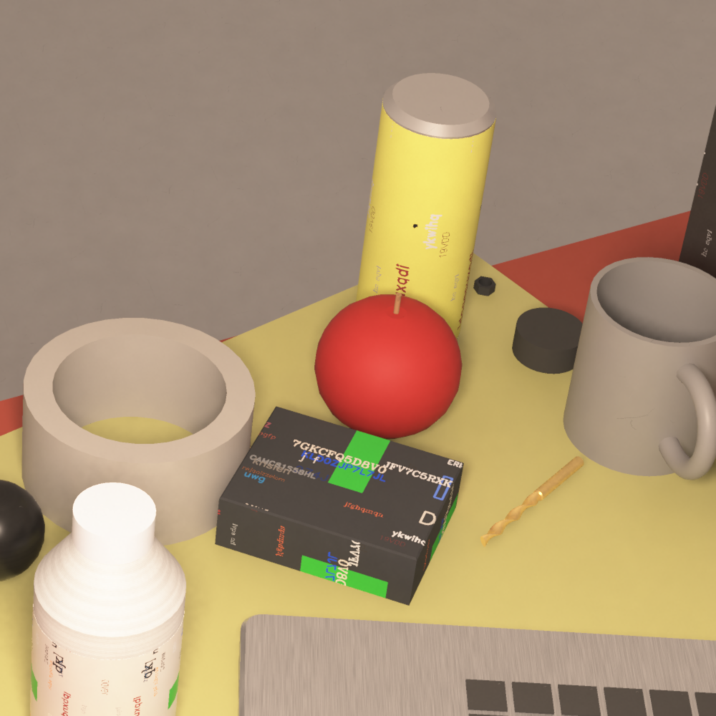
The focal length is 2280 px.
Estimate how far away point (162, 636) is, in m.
0.837
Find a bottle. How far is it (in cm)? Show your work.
Location: (107, 613)
Edge pixels: (33, 598), (184, 602)
Size in the image = √((184 − 33)² + (602 − 598)²) = 151 px
Actual size ≈ 5.5 cm
Distance = focal length × actual size ÷ size in the image = 2280 × 5.5 ÷ 151 = 83.0 cm
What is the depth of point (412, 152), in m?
1.037
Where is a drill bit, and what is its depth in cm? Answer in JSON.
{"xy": [535, 497], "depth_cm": 103.2}
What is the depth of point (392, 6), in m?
3.181
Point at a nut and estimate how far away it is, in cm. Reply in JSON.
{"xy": [484, 286], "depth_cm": 116.4}
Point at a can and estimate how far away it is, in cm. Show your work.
Location: (427, 192)
Edge pixels: (407, 296), (445, 74)
Size in the image = √((445 − 407)² + (296 − 74)²) = 225 px
Actual size ≈ 10.6 cm
Distance = focal length × actual size ÷ size in the image = 2280 × 10.6 ÷ 225 = 107.4 cm
